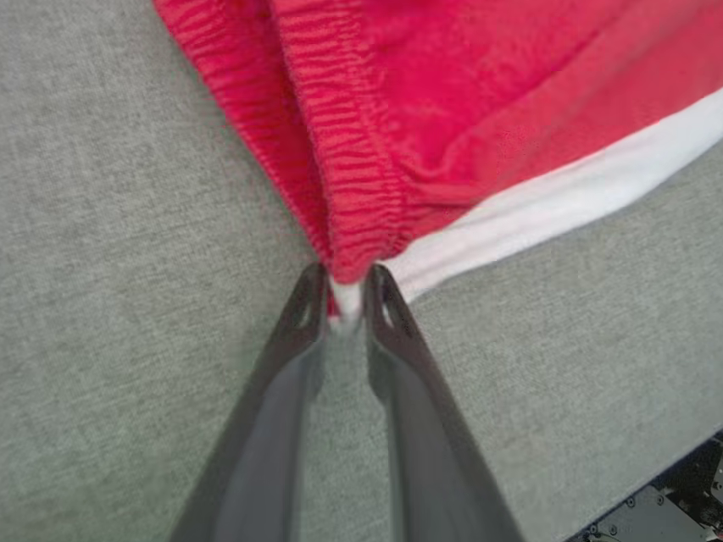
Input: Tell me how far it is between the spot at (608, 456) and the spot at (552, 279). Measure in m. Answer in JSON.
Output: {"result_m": 0.063}
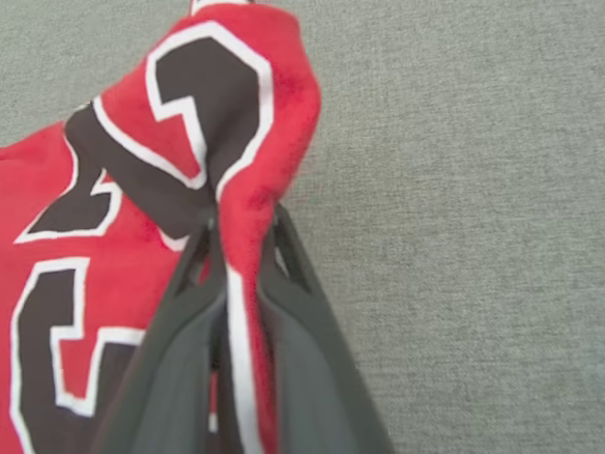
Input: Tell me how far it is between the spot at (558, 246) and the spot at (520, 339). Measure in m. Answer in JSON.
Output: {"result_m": 0.036}
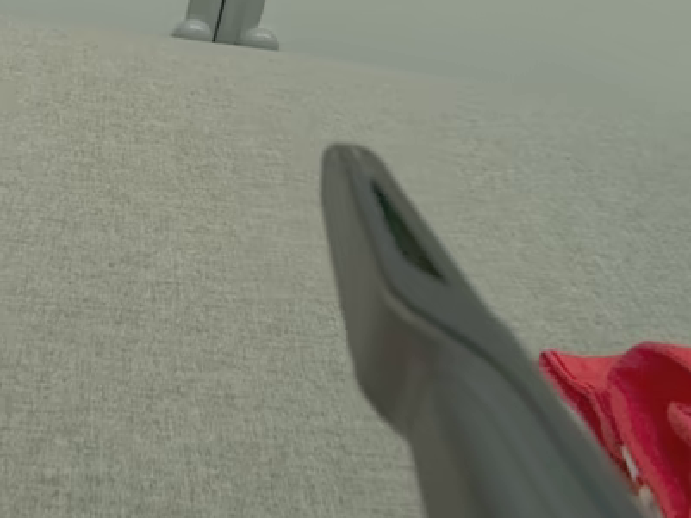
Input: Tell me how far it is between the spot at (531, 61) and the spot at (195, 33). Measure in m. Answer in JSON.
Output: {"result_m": 0.355}
